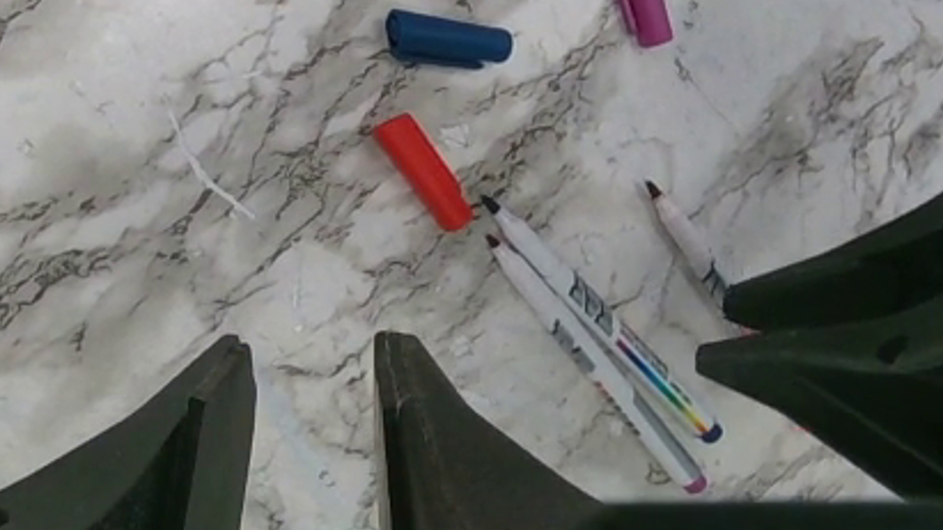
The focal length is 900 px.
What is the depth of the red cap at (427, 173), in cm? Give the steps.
Physical size ≈ 4.1 cm
Opposite edges: (389, 121), (467, 226)
Apparent size = √((467 - 389)² + (226 - 121)²) = 131 px
Depth = focal length · physical size / apparent size = 900 · 4.1 / 131 = 28.2 cm
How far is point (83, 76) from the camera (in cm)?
24.2
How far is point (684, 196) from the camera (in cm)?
33.1
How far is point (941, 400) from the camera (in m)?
0.226
